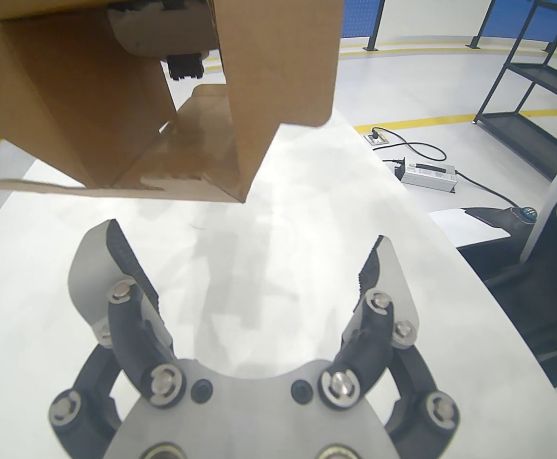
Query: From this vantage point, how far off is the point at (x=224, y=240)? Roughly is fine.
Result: The distance between the lens and the point at (x=224, y=240) is 0.28 m.
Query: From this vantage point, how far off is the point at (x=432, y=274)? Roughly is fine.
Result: The distance between the lens and the point at (x=432, y=274) is 0.27 m.
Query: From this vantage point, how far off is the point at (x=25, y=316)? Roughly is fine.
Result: The distance between the lens and the point at (x=25, y=316) is 0.20 m.
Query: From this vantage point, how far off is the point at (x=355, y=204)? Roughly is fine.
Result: The distance between the lens and the point at (x=355, y=204) is 0.33 m.
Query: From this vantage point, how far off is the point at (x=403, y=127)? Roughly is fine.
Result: The distance between the lens and the point at (x=403, y=127) is 1.65 m.
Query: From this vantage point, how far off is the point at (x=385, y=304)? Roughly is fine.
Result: The distance between the lens and the point at (x=385, y=304) is 0.08 m.
